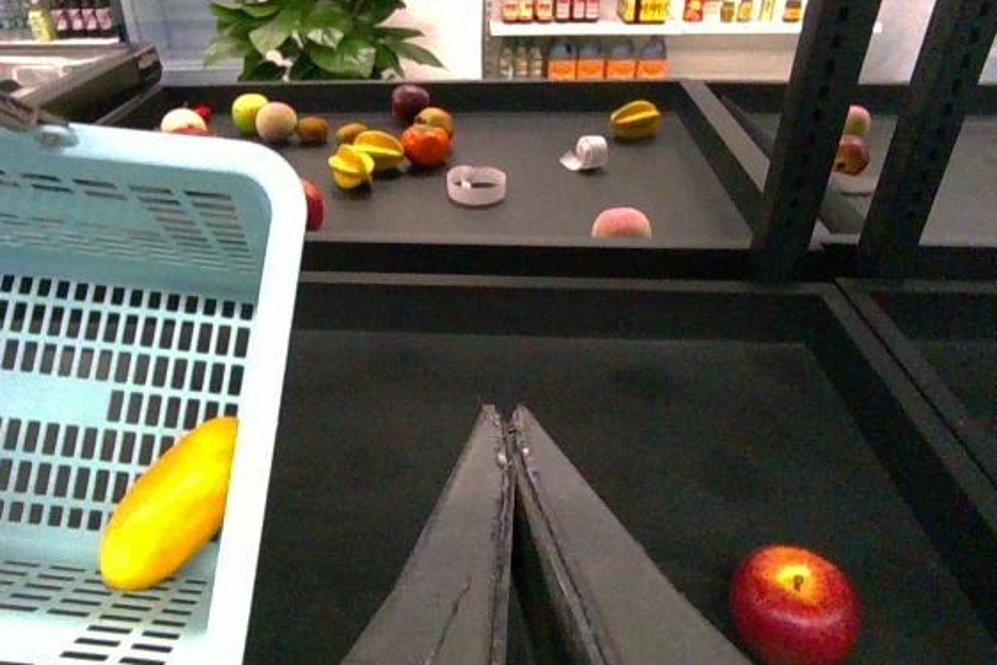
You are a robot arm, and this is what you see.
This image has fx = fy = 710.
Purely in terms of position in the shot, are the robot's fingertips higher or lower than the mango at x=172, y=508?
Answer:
Higher.
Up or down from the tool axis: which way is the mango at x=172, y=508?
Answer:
Down.
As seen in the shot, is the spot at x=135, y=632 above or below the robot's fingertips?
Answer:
Below.
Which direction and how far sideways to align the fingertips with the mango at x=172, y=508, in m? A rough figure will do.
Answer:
0.16 m to the left.
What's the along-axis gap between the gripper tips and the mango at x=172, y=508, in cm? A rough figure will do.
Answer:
Approx. 21 cm.
